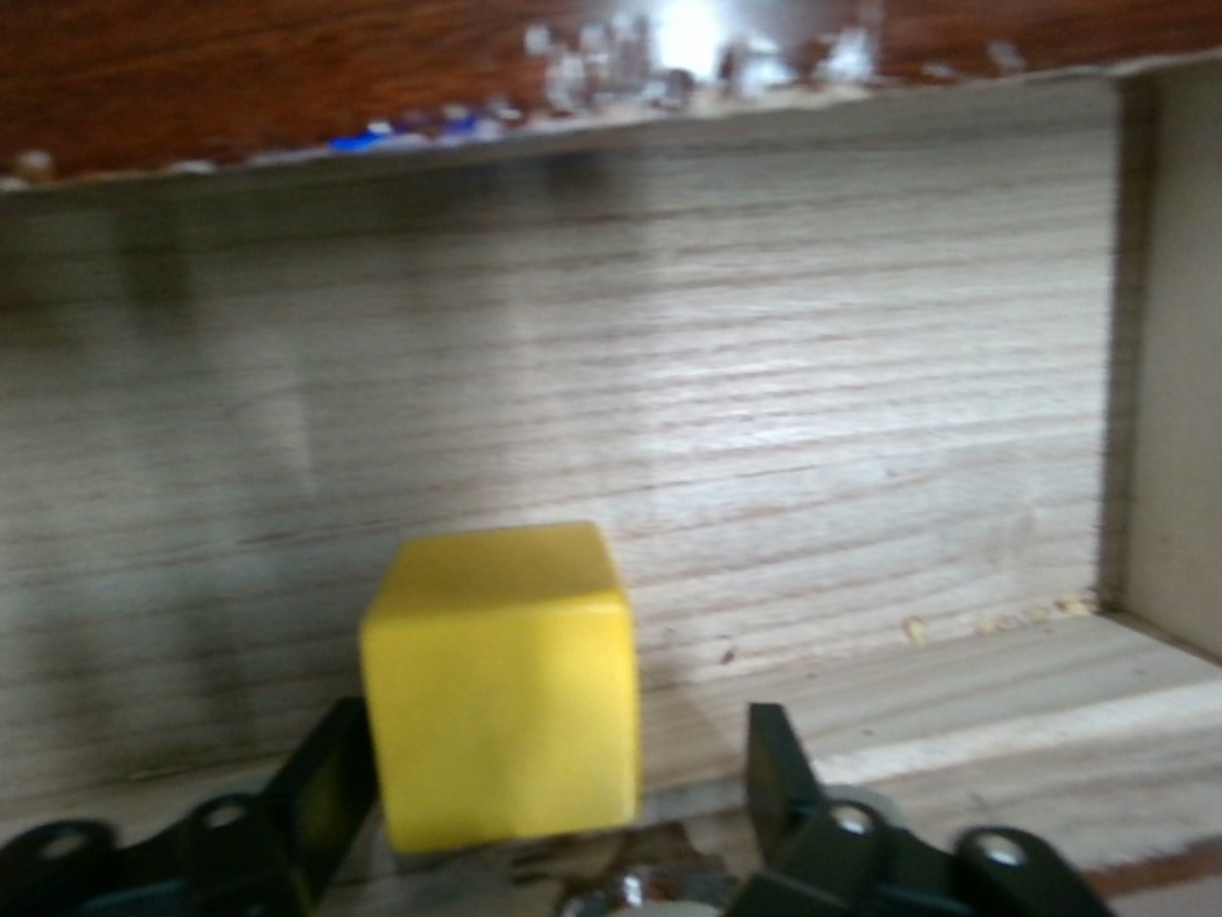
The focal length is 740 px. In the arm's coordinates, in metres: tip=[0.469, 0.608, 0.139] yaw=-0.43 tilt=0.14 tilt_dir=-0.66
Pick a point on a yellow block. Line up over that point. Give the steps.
Yellow block: at (503, 682)
Where the gripper would land: (567, 730)
Offset right in the picture ~ -0.013 m
Offset up in the picture ~ 0.024 m
Picture right, in the arm's axes = (cos(yaw), sin(yaw)) = (cos(-0.43), sin(-0.43)) = (0.909, -0.417)
Picture up, in the arm's axes = (-sin(yaw), cos(yaw)) = (0.417, 0.909)
Move = offset right * picture right + offset up * picture up = -0.013 * (0.909, -0.417) + 0.024 * (0.417, 0.909) = (-0.002, 0.027) m
Goal = tip + move = (0.469, 0.608) + (-0.002, 0.027) = (0.467, 0.635) m
Length of the move = sqrt((-0.002)**2 + 0.027**2) = 0.027 m
Lined up to begin with (within 0.02 m)? 0.027 >= 0.02, so no
